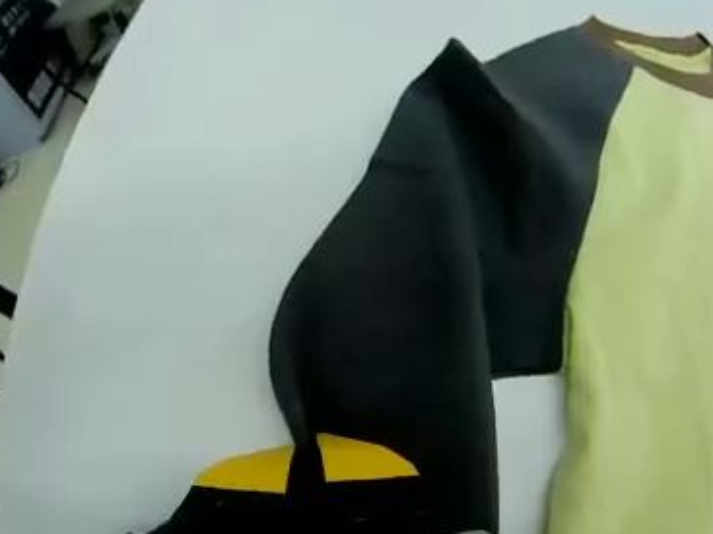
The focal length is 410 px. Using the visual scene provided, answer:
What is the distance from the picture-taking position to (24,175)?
135.9 centimetres

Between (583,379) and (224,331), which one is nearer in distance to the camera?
(583,379)

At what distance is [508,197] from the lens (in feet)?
0.482

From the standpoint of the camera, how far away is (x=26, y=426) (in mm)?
132

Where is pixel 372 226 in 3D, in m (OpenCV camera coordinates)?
(0.006, -0.015, 0.150)

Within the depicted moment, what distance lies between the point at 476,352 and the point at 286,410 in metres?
0.062

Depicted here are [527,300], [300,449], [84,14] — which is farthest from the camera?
[84,14]

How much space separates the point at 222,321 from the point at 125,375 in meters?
0.047

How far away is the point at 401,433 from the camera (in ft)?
0.376

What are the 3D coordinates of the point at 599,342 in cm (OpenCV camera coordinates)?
(8.4, 2.6, 12.2)

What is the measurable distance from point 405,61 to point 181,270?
15.9 centimetres

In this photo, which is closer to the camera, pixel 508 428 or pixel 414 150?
pixel 508 428

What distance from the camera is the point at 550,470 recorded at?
11.3 cm

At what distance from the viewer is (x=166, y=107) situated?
0.213 m

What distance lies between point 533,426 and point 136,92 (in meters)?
0.283

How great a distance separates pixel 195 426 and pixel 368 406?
6.3 cm

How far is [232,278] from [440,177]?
0.089m

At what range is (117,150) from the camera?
0.202m

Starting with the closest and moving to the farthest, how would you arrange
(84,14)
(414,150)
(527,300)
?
(527,300) < (414,150) < (84,14)

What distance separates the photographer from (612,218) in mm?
144

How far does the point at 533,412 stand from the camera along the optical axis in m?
0.123

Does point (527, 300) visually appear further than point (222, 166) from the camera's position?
No

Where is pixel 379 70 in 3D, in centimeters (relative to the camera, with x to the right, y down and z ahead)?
(1.5, -10.4, 20.3)
